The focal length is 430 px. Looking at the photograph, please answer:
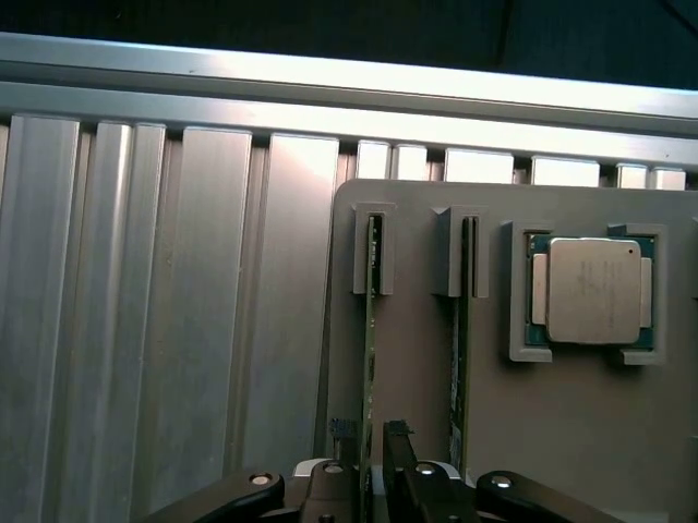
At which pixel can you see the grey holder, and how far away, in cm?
[420, 382], 18.4 cm

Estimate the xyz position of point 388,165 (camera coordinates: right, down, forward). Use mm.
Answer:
(18, -46, 195)

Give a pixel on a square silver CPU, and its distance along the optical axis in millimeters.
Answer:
[593, 288], 172 millimeters

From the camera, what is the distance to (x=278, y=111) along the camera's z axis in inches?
7.72

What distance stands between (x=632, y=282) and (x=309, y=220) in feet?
0.448

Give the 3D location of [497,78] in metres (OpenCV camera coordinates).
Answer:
(0.069, -0.087, 0.197)

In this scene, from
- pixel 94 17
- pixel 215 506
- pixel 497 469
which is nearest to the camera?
pixel 215 506

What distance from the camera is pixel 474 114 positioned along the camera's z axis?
19.8 cm

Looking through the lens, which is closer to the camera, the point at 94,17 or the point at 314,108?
the point at 314,108

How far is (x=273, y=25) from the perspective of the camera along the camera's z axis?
1056 millimetres

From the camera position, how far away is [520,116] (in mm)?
199

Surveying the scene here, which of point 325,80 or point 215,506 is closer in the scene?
point 215,506

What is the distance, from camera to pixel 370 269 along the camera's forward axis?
0.160m

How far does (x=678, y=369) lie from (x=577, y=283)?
0.066 meters

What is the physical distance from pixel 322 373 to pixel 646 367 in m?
0.141

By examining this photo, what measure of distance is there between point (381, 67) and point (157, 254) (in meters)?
0.133

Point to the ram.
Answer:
(369, 326)

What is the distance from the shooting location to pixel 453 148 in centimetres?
19.6

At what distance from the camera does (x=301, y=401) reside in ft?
0.623

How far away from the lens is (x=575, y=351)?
0.184m
